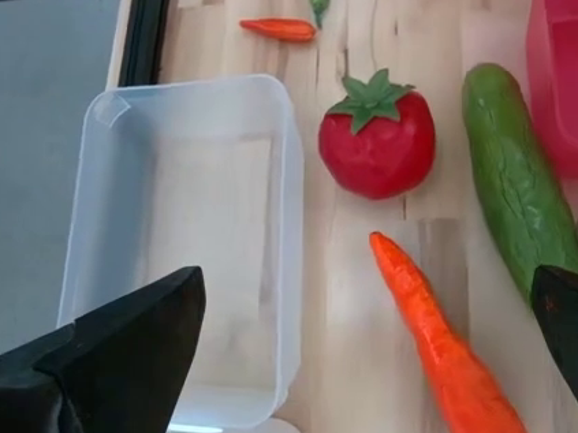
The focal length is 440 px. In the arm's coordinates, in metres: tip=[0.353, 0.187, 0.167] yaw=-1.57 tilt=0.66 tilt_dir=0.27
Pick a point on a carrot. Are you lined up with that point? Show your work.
Carrot: pixel (440, 351)
Going straight down, the gripper lands at: (402, 319)
Gap right in the image ≈ 0.020 m
Gap up in the image ≈ -0.017 m
Image right, in the arm's axes = (cos(yaw), sin(yaw)) = (cos(-1.57), sin(-1.57)) = (0.001, -1.000)
Image up, in the arm's axes = (-sin(yaw), cos(yaw)) = (1.000, 0.001)
Move = gap right · image right + gap up · image up = 0.020 · (0.001, -1.000) + (-0.017) · (1.000, 0.001) = (-0.017, -0.020) m
Goal = tip + move = (0.353, 0.187) + (-0.017, -0.020) = (0.336, 0.167) m
Distance to move = √((-0.017)² + (-0.020)²) = 0.026 m
Lined up (within 0.02 m)? 0.026 ≥ 0.02, so no
